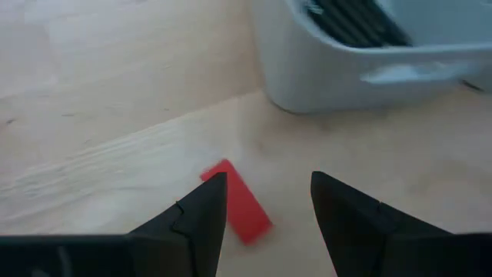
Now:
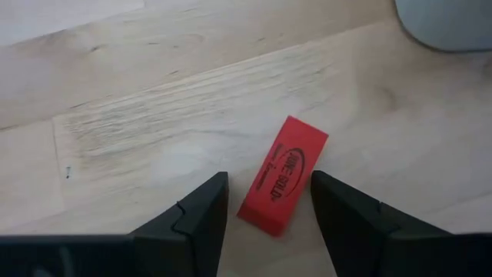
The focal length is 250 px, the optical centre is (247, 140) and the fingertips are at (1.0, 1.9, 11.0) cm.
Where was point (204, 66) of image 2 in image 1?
[117, 133]
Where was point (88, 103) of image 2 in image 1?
[6, 172]
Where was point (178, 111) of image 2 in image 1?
[95, 173]
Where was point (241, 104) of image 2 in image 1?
[151, 162]
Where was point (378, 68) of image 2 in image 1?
[253, 126]
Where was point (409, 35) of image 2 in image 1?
[271, 101]
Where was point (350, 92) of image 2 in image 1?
[233, 147]
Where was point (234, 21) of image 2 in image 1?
[141, 95]
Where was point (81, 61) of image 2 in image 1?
out of view
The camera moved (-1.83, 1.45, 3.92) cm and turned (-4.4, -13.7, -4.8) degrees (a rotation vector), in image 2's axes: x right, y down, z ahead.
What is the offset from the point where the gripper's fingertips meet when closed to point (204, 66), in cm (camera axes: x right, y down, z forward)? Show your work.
Same point in image 1: (117, 133)
Lens distortion: small
Without the rotation = (117, 133) rotated by (4.4, 13.7, 4.8) degrees = (187, 107)
Shift in y = 107 - 66 = 41 px
Pixels from centre = 107 - 140 = -33 px
Depth = (focal length * move down - pixels from centre * move ahead) / shift = (250 * 1.45 - (-33) * 3.92) / 41 = (362.5 - (-129.36)) / 41 = 491.86 / 41 = 12.0 cm
Right of the camera = (x - centre x) * depth / focal length = (204 - 247) * 12.0 / 250 = -2.1 cm
Down from the camera = (y - centre y) * depth / focal length = (66 - 140) * 12.0 / 250 = -3.6 cm
Offset = (right, down, depth) - fingertips = (-2.1, -3.6, 12.0) - (1.0, 1.9, 11.0) = (-3.1, -5.5, 1.0) cm
If I closed now, would that point be between the fingertips? no
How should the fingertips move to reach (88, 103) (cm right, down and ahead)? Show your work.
Same point in image 1: (6, 172)
Lens distortion: small
Without the rotation = (6, 172) rotated by (4.4, 13.7, 4.8) degrees = (101, 134)
Shift in y = 134 - 103 = 31 px
Pixels from centre = 134 - 140 = -6 px
Depth = (focal length * move down - pixels from centre * move ahead) / shift = (250 * 1.45 - (-6) * 3.92) / 31 = (362.5 - (-23.52)) / 31 = 386.02 / 31 = 12.5 cm
Right of the camera ~ -8.1 cm
Down from the camera ~ -1.9 cm
Offset = (right, down, depth) - fingertips = (-8.1, -1.9, 12.5) - (1.0, 1.9, 11.0) = (-9.1, -3.8, 1.5) cm
If I closed now, would that point be between the fingertips? no
